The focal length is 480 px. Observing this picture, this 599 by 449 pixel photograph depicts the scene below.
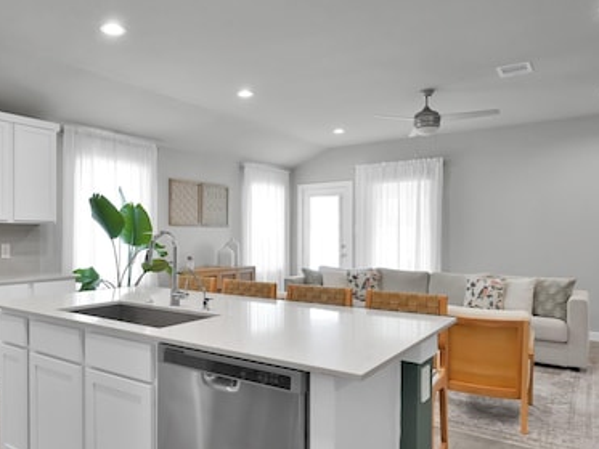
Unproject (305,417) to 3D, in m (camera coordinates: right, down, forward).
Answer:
(0.01, 0.59, 1.47)

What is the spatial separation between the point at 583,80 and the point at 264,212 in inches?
175

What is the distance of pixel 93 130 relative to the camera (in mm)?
4945

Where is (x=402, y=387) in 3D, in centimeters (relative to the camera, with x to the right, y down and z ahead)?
(39, 64, 194)

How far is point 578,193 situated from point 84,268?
5.94 m

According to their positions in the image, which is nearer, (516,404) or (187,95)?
(516,404)

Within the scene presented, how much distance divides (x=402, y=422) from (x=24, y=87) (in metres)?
4.01

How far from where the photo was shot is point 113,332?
185 cm

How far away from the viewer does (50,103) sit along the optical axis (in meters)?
4.33

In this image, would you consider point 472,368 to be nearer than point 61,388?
No

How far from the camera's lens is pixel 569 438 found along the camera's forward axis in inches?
132

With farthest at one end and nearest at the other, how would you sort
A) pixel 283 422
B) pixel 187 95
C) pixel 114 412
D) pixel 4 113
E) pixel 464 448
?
pixel 187 95
pixel 4 113
pixel 464 448
pixel 114 412
pixel 283 422

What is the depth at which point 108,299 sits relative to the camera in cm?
265

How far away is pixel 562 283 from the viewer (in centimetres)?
524

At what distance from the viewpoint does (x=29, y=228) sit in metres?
4.48

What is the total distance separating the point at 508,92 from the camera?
17.5 ft

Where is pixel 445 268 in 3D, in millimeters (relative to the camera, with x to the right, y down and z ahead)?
(2002, 641, 7224)

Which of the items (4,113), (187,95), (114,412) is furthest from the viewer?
(187,95)

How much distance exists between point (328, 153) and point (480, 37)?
14.7 feet

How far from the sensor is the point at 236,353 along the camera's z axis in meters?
1.54

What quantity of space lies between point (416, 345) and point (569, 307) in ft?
12.4

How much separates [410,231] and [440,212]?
19.2 inches

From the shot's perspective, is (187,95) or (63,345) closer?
(63,345)
